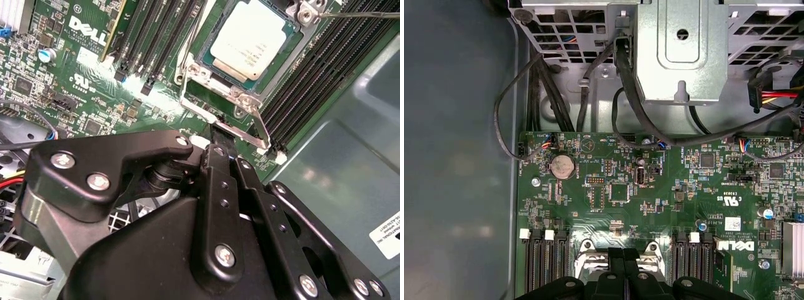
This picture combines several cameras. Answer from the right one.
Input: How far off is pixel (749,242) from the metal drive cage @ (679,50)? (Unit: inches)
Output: 6.7
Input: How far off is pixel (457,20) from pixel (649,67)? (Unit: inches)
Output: 4.2
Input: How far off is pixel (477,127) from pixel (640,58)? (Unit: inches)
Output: 4.3
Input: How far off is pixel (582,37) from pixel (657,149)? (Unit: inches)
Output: 4.2
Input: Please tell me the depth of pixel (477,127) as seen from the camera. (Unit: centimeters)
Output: 15.5
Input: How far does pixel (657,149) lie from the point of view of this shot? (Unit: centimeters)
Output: 21.1
